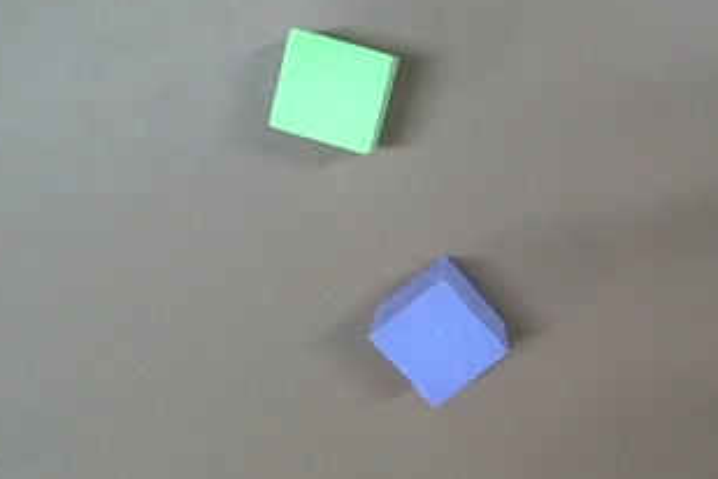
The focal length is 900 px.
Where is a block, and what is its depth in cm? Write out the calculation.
Position in the image: (333, 94)
Endpoints: (279, 78), (387, 106)
Size in the image = sqrt((387 - 279)^2 + (106 - 78)^2) = 112 px
Real size: about 6.4 cm
Depth = focal length * real size / size in the image = 900 * 6.4 / 112 = 51.4 cm
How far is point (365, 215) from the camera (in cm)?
59.4
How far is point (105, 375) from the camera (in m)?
0.61
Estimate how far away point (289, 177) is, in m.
0.59
